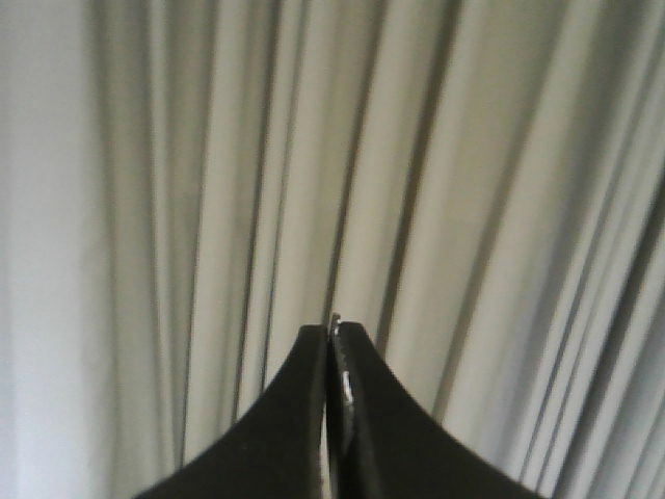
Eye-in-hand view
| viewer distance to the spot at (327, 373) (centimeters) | 9.4 |
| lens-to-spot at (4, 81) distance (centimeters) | 78.3 |
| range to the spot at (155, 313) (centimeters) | 88.8 |
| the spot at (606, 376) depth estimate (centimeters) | 96.6 |
